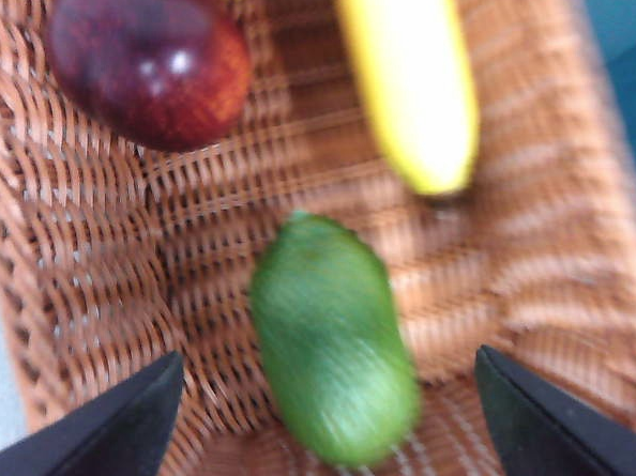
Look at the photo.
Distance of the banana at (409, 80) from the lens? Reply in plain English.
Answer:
The banana at (409, 80) is at a depth of 16.7 cm.
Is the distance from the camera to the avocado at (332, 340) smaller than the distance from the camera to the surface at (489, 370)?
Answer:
no
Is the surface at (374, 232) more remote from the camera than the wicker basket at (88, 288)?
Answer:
yes
